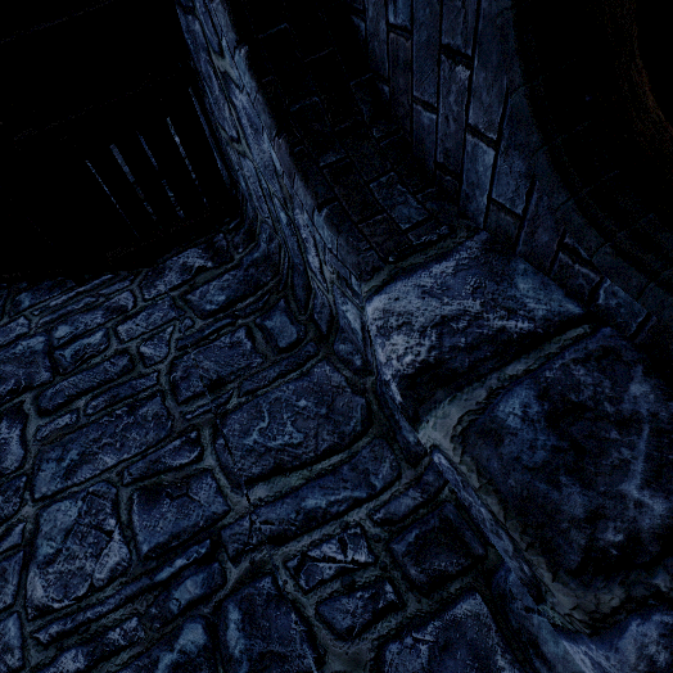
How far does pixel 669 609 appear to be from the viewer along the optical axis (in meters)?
1.05

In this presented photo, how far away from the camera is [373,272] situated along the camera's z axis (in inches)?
75.2

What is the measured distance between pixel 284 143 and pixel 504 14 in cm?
114

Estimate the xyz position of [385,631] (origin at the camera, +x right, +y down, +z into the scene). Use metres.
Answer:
(0.28, 1.72, 2.38)

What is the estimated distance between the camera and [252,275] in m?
4.33

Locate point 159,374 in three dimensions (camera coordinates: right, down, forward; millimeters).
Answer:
(-1659, 358, 3750)

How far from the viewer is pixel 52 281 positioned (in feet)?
15.9

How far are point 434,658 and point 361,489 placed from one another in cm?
100

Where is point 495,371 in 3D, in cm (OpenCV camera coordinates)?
(56, 13, 150)

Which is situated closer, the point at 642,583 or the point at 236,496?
the point at 642,583

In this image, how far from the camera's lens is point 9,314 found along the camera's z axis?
460 centimetres

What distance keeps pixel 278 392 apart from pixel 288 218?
141cm

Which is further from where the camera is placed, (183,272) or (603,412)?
(183,272)

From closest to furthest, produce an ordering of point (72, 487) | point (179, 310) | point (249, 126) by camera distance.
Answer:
point (249, 126)
point (72, 487)
point (179, 310)

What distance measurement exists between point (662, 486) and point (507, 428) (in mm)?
416

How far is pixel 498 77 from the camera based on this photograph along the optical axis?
4.82ft

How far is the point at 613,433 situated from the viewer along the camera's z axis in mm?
1313

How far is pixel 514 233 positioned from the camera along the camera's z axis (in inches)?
69.5

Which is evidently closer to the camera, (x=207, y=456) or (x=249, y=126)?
(x=249, y=126)

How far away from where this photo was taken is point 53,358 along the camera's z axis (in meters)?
4.07

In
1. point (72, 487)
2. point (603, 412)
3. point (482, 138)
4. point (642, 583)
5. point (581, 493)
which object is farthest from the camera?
point (72, 487)

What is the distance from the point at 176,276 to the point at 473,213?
11.7ft

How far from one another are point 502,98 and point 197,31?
2462 mm
